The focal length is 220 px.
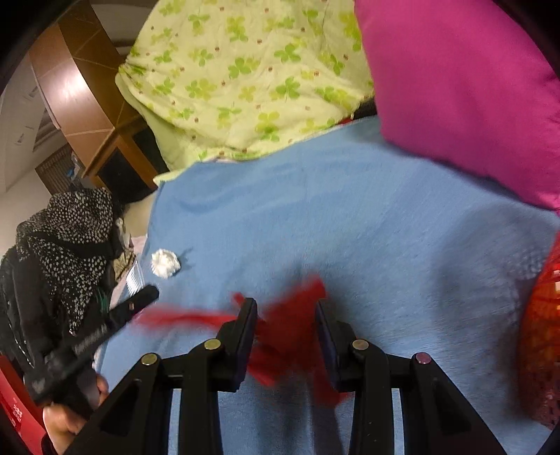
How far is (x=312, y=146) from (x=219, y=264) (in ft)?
1.207

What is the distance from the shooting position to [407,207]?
0.232 metres

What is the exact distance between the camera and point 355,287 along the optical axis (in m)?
0.201

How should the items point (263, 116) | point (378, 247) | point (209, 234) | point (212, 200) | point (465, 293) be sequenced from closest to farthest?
1. point (465, 293)
2. point (378, 247)
3. point (209, 234)
4. point (212, 200)
5. point (263, 116)

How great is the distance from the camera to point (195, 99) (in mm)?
688

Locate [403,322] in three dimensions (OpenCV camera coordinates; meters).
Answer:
(0.104, 0.066, 0.159)

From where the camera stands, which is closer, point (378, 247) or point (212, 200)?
point (378, 247)

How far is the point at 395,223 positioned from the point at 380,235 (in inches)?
1.06

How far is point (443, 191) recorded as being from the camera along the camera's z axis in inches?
8.64

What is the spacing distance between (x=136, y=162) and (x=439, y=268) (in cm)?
110.7

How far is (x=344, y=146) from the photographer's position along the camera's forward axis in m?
0.434

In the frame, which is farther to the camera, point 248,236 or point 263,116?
point 263,116

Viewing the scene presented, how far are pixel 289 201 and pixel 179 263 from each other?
0.249 metres

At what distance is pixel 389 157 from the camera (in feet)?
1.053

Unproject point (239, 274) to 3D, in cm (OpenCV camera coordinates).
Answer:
(-6.1, 3.8, 29.5)

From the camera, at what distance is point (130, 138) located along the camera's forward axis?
0.707m

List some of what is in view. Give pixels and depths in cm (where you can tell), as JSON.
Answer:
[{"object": "red wrapper", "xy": [287, 336]}, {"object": "blue blanket", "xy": [350, 210], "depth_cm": 27.3}]

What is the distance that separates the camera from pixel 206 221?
0.468m
